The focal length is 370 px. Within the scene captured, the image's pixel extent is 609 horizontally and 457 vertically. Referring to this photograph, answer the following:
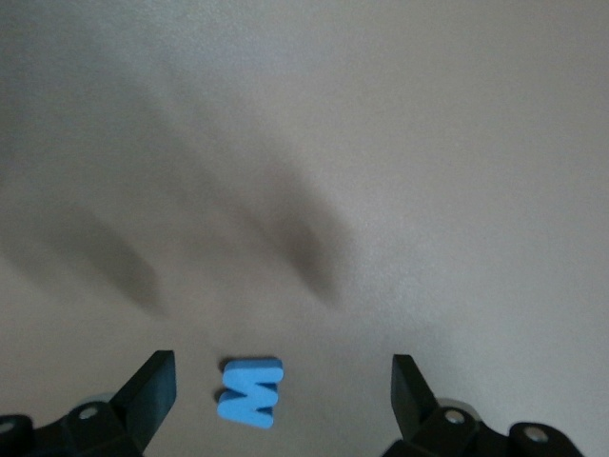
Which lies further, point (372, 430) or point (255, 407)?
point (372, 430)

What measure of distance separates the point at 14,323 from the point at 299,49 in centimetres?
18.9

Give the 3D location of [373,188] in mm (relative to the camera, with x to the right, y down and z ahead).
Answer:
(33, -22, 182)

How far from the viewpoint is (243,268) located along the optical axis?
0.607 ft

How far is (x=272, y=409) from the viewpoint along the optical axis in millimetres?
207

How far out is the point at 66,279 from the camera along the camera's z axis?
17.7 cm

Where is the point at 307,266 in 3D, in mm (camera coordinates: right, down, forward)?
(0, 17, 189)

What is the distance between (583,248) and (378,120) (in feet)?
0.456

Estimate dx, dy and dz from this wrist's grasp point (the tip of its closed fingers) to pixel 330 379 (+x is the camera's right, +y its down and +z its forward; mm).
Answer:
(23, 20, 42)

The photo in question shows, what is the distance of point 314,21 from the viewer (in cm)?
16.2

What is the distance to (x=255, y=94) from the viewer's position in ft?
0.546

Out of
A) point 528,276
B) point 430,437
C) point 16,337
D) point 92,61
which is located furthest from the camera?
point 528,276

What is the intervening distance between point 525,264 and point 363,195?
10.1 centimetres

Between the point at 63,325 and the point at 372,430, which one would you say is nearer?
the point at 63,325

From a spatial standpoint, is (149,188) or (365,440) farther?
(365,440)

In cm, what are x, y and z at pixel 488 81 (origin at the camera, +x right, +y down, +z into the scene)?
(8.7, -7.3, 17.6)

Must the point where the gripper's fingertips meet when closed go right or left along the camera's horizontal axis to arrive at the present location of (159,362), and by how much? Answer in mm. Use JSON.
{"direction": "left", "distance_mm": 45}

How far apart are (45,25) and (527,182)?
234 mm

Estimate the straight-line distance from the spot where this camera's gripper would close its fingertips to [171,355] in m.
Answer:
0.049

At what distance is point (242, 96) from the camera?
0.544ft

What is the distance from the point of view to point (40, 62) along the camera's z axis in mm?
154

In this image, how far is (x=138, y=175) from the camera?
0.555 feet

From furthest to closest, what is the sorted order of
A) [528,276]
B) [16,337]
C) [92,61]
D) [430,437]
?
[528,276], [16,337], [92,61], [430,437]

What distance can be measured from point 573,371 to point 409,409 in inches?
6.55

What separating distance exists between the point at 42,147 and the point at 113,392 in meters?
0.127

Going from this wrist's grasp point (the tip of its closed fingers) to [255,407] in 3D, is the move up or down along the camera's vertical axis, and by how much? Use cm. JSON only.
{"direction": "down", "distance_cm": 3.1}

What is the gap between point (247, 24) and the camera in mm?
159
